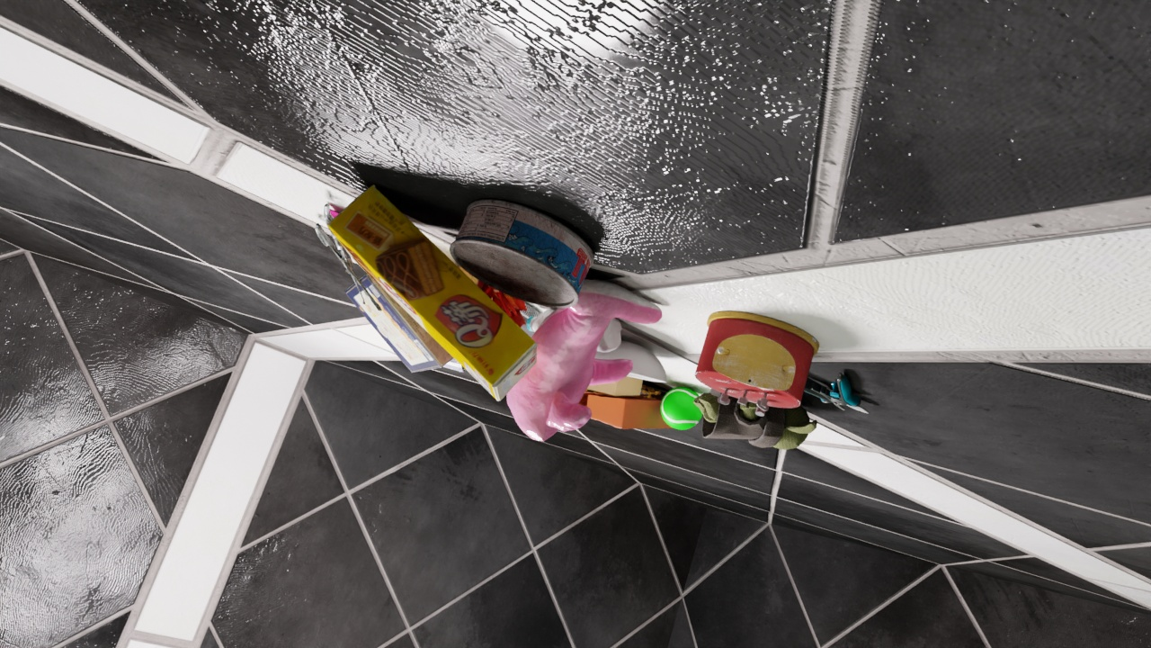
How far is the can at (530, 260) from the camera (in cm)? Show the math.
Endpoints: (460, 226), (586, 278)
True size ≈ 12.8 cm
Apparent size = √((586 − 460)² + (278 − 226)²) = 136 px
Focal length ≈ 830 px
Distance = focal length × true size ÷ apparent size = 830 × 12.8 ÷ 136 = 78.1 cm
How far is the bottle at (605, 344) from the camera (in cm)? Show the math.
Endpoints: (528, 323), (621, 338)
True size ≈ 11.9 cm
Apparent size = √((621 − 528)² + (338 − 323)²) = 94 px
Distance = focal length × true size ÷ apparent size = 830 × 11.9 ÷ 94 = 105.1 cm
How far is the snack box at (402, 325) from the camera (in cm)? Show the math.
Endpoints: (352, 285), (435, 369)
True size ≈ 15.0 cm
Apparent size = √((435 − 352)² + (369 − 285)²) = 118 px
Distance = focal length × true size ÷ apparent size = 830 × 15.0 ÷ 118 = 105.5 cm
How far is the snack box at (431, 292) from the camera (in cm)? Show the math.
Endpoints: (346, 207), (522, 375)
True size ≈ 24.6 cm
Apparent size = √((522 − 346)² + (375 − 207)²) = 243 px
Distance = focal length × true size ÷ apparent size = 830 × 24.6 ÷ 243 = 84.0 cm
